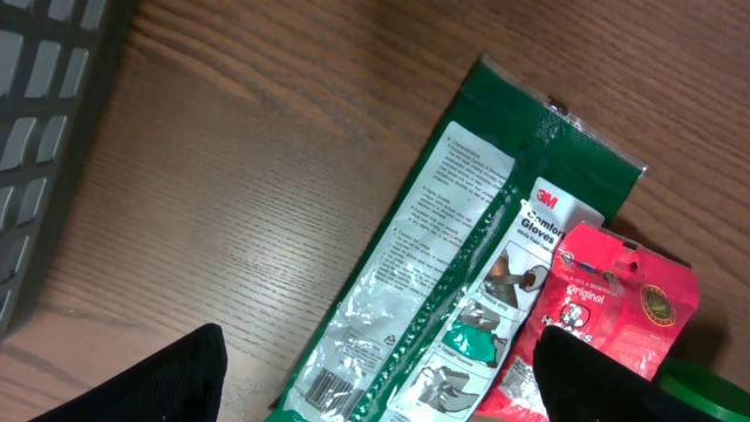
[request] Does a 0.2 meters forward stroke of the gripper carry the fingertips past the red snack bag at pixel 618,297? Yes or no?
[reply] yes
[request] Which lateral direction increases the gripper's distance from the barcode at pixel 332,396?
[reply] right
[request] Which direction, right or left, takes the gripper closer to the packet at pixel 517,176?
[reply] right
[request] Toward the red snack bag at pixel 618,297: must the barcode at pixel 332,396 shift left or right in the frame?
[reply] right
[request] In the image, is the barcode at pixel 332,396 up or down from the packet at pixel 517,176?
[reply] down
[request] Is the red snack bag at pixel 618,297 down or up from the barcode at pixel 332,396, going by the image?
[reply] up
